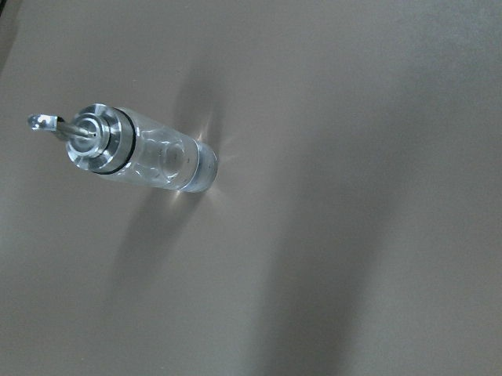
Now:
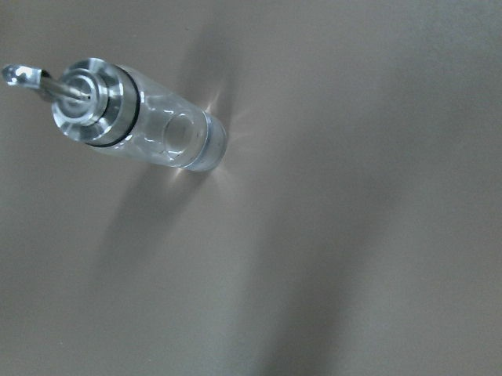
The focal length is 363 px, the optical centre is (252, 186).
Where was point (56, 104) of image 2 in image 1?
[69, 142]
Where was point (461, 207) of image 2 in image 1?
[425, 206]
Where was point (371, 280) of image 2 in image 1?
[353, 278]
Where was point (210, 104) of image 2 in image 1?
[202, 133]
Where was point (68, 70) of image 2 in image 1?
[78, 115]
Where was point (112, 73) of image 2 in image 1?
[112, 114]
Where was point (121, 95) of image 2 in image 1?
[120, 131]
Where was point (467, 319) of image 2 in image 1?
[441, 308]
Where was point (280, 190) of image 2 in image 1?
[267, 204]
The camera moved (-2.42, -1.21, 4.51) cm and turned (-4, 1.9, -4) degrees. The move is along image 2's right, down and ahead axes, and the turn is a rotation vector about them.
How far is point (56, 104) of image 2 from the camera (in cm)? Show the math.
Same point in image 1: (69, 142)
Lens distortion: small
With the camera's turn undone = (69, 142) rotated by (4, -1.9, 4) degrees = (56, 101)
Disparity in y = 101 - 104 = -3 px, too small to triangulate
Estimated depth: about 21.3 cm
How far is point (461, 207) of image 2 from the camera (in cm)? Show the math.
Same point in image 1: (425, 206)
Lens distortion: small
With the camera's turn undone = (425, 206) rotated by (4, -1.9, 4) degrees = (409, 192)
Disparity in x = 409 - 461 = -52 px
Pixels from centre = 409 - 252 = 157 px
Depth = (focal length * move right - pixels from centre * move ahead) / disparity = (363 * (-2.42) - 157 * 4.51) / (-52) = (-878.46 - 708.07) / (-52) = -1586.53 / (-52) = 30.5 cm
